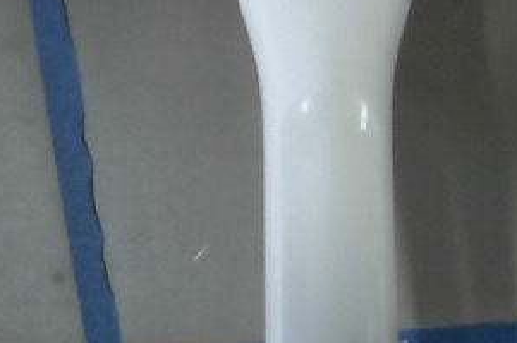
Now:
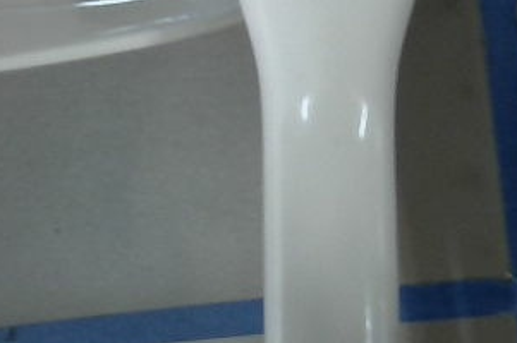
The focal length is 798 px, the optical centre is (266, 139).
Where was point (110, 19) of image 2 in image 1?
out of view
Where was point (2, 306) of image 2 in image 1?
out of view
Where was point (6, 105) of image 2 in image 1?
out of view
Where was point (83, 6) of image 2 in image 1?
out of view
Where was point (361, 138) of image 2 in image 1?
moved
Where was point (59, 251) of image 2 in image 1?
out of view
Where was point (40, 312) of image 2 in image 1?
out of view
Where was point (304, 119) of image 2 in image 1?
moved
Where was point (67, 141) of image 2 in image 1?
out of view
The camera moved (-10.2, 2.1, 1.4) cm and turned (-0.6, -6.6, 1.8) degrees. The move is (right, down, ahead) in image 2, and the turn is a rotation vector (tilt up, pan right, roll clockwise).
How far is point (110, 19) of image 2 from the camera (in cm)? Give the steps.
Match in image 1: out of view, so can't triangulate
Estimated depth ≈ 19.1 cm
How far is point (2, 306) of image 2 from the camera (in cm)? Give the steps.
Match in image 1: out of view, so can't triangulate
Estimated depth ≈ 24.0 cm
